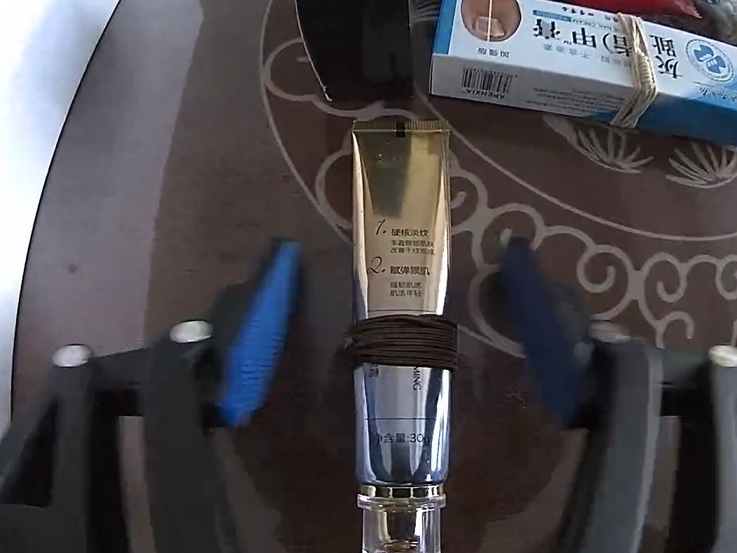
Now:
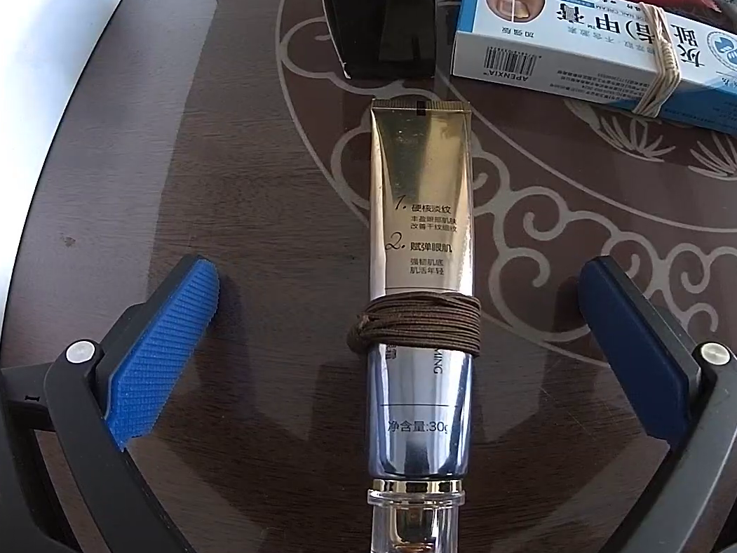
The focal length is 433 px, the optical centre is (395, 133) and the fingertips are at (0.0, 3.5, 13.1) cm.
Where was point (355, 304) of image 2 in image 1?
[341, 324]
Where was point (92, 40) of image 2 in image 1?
[82, 64]
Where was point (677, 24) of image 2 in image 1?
[655, 33]
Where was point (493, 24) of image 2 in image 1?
[469, 45]
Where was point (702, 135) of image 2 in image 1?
[681, 143]
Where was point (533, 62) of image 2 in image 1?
[509, 81]
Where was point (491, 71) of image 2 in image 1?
[469, 89]
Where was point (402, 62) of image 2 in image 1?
[381, 82]
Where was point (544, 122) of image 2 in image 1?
[521, 138]
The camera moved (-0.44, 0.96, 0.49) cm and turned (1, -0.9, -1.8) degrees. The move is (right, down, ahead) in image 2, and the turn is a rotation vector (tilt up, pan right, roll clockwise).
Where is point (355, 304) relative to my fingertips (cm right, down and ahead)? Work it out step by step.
Match in image 1: (341, 324)
Lens distortion: too large to triangulate
Estimated depth: about 11.0 cm
Right of the camera: about -1.1 cm
Down from the camera: about 4.6 cm
From the fingertips = (right, down, depth) - fingertips = (-1.1, 4.6, 11.0) - (0.0, 3.5, 13.1) = (-1.1, 1.1, -2.1) cm
Between the fingers? yes
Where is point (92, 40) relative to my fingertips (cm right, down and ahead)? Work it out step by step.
Match in image 1: (82, 64)
Lens distortion: too large to triangulate
Estimated depth: about 16.2 cm
Right of the camera: about -14.1 cm
Down from the camera: about -4.3 cm
From the fingertips = (right, down, depth) - fingertips = (-14.1, -4.3, 16.2) - (0.0, 3.5, 13.1) = (-14.1, -7.8, 3.1) cm
Between the fingers? no
